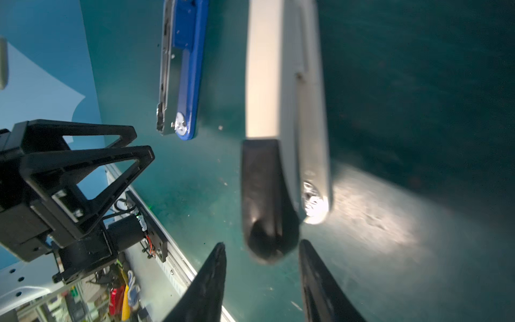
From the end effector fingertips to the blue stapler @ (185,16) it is 199 millimeters.
